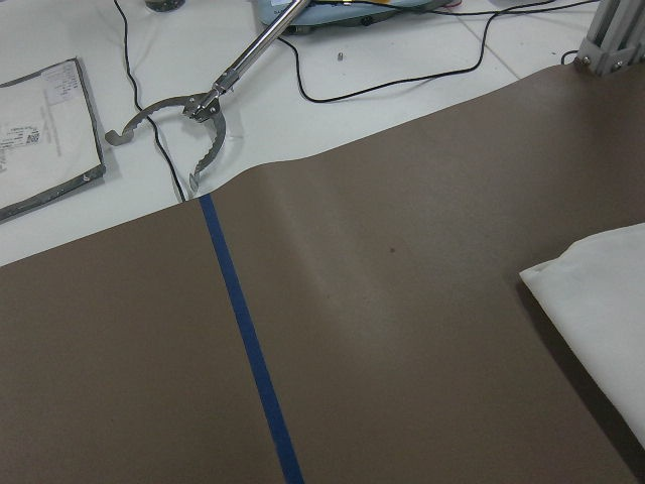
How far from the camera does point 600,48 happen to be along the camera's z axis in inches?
16.03

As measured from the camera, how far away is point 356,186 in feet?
1.271

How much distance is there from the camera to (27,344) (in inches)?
13.33

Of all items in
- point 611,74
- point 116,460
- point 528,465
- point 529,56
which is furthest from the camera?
point 529,56

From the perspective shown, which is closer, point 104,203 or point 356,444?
point 356,444

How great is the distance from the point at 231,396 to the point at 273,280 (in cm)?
8.7

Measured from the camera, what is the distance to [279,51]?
2.177ft

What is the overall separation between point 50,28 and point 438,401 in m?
0.825

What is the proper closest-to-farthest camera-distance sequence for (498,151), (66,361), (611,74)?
(66,361), (498,151), (611,74)

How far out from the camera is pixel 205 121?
0.601m

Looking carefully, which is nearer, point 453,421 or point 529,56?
point 453,421

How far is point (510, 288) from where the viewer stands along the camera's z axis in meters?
0.326

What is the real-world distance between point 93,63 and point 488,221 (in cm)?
62.9

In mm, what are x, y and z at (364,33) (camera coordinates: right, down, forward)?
(59, -301, 669)

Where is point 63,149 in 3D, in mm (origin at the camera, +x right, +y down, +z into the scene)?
(-329, -121, 595)

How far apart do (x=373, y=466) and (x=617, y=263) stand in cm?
21.7

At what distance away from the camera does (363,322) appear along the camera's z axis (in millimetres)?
323

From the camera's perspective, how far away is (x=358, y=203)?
37.8 centimetres

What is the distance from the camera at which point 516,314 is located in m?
0.316

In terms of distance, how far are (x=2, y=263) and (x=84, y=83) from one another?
0.299 m

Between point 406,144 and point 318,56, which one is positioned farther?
point 318,56

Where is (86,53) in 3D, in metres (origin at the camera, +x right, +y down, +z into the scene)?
(-0.359, -0.289, 0.709)

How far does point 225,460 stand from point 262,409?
0.118 ft
